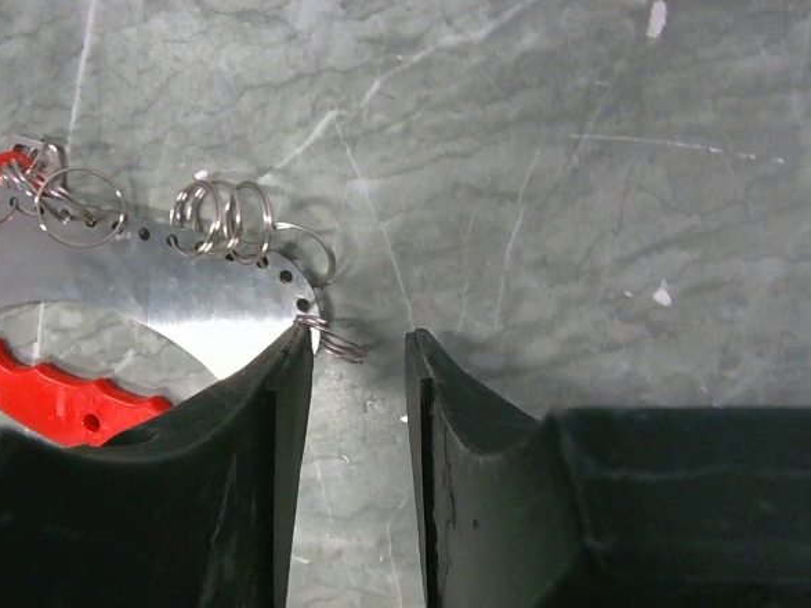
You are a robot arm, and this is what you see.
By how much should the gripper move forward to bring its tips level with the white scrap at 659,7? About 4.8 centimetres along the axis.
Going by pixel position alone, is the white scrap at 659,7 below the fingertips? No.
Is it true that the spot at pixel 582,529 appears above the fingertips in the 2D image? No.
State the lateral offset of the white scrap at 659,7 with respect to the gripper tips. I'd say 6.9 centimetres to the right.
